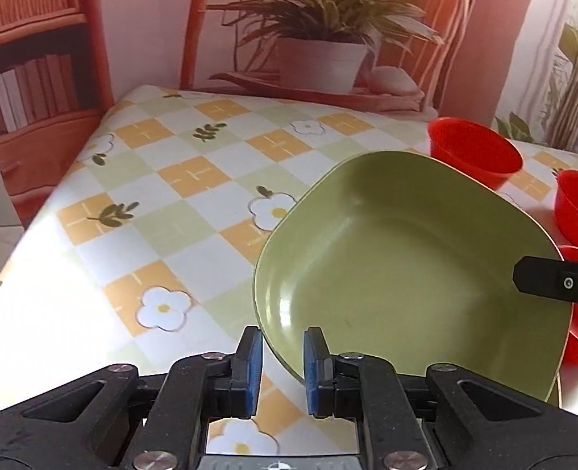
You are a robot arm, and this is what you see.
Estimate how far from the lens pixel (x=154, y=295) is. Measure in centimeters. Digits only.
=> 30.7
please estimate depth for pixel (x=394, y=135)
Measure in centimeters. Digits only.
=> 53.1
How far from the camera would you say pixel (x=265, y=374) is? Measure in centimeters. Digits only.
=> 27.1
Can you tell how far pixel (x=517, y=435) is from the camera? Measure in centimeters. Digits only.
=> 6.2
